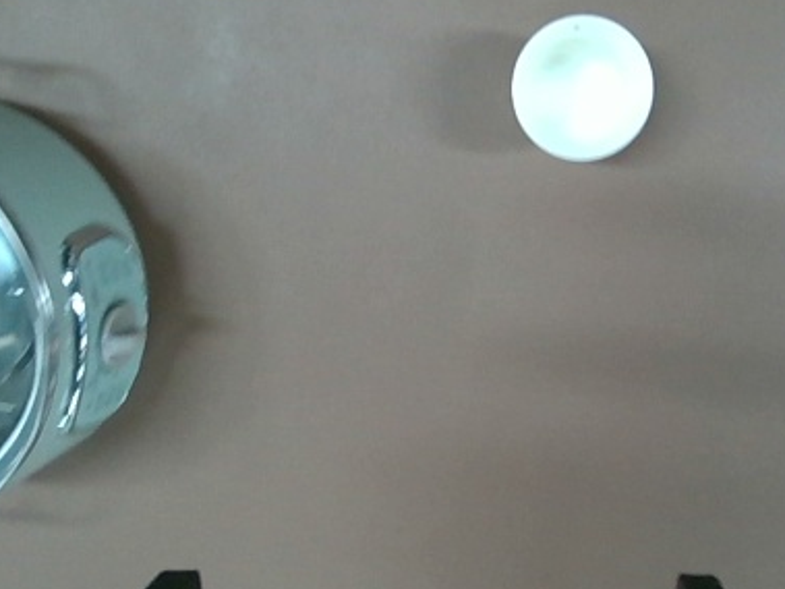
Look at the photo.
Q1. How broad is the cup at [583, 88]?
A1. From the image, the width of the cup at [583, 88] is estimated at 8.0 centimetres.

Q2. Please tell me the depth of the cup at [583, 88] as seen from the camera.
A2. The distance from the camera to the cup at [583, 88] is 46.2 centimetres.

